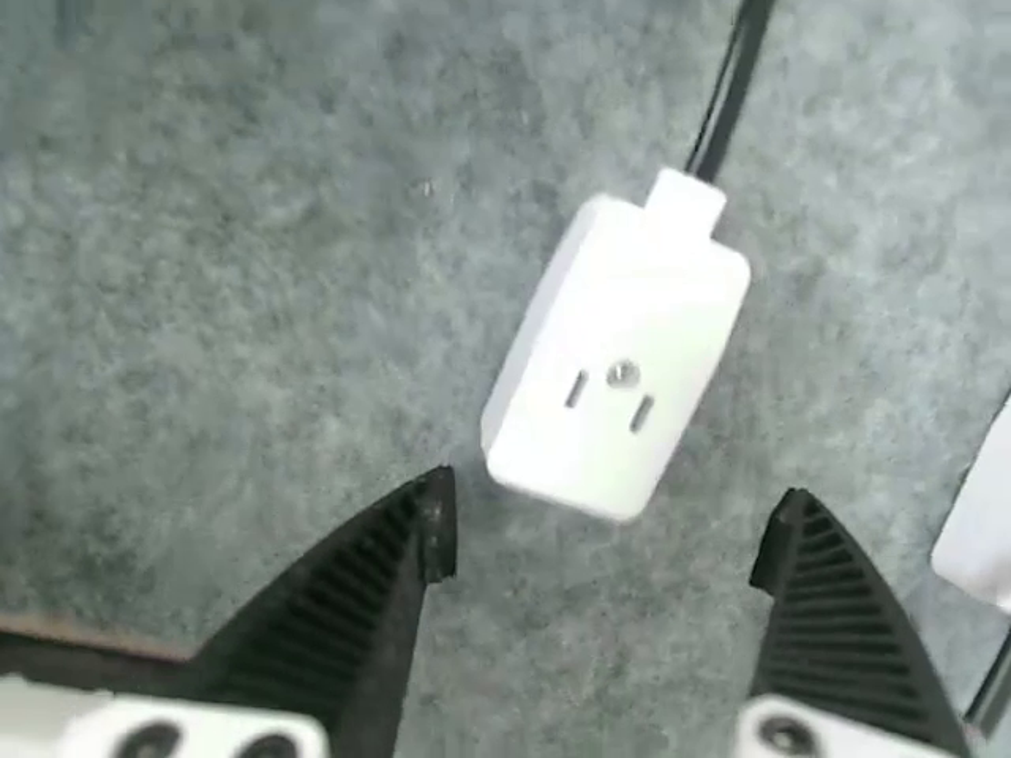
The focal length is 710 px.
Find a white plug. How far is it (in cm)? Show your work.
Pixel: (616, 351)
Edges: (550, 499), (693, 178)
Span in the image = sqrt((693 - 550)^2 + (499 - 178)^2) = 351 px
Physical span: about 6.0 cm
Depth = focal length * physical span / span in the image = 710 * 6.0 / 351 = 12.1 cm
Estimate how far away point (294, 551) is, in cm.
13.7
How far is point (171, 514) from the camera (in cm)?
13.1
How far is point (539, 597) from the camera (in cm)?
14.9
